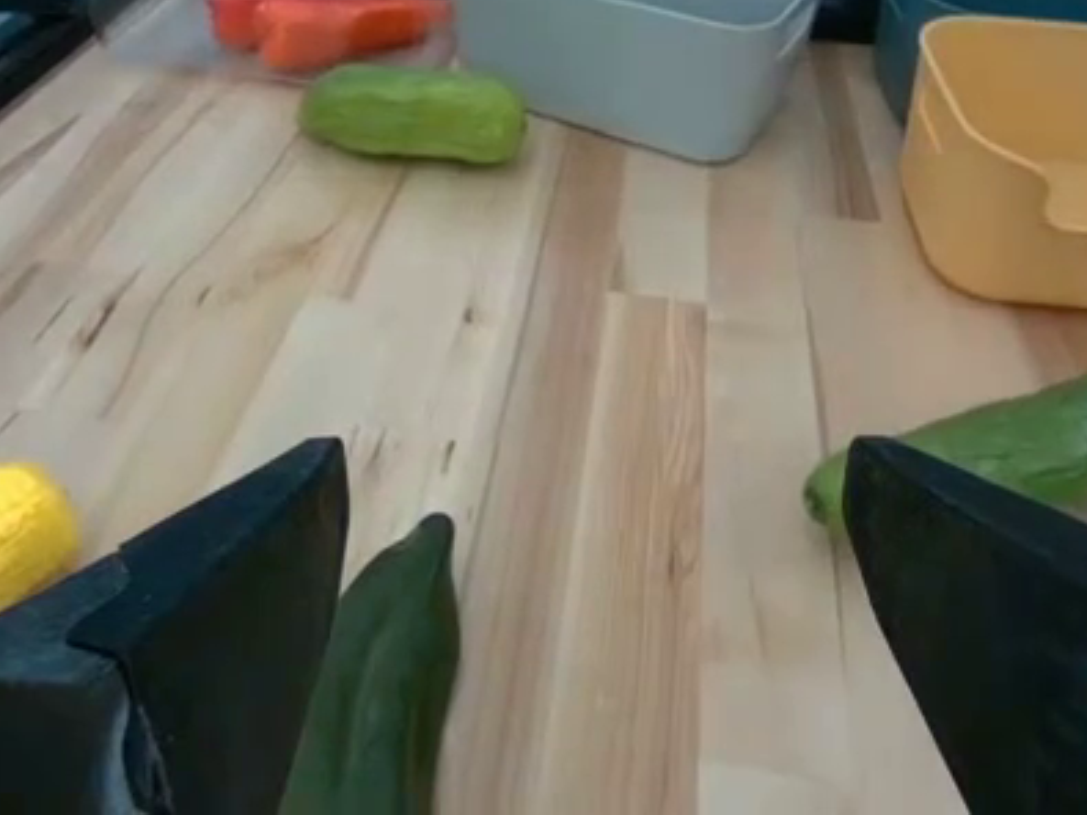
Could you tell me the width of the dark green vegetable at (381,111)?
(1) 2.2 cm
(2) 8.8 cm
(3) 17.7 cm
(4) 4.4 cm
(4)
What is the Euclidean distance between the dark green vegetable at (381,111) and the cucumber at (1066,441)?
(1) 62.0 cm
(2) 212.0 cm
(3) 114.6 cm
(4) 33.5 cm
(4)
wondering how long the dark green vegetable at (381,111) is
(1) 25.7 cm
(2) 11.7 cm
(2)
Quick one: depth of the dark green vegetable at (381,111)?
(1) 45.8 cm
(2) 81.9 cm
(1)
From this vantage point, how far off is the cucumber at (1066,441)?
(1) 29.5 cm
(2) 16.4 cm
(1)
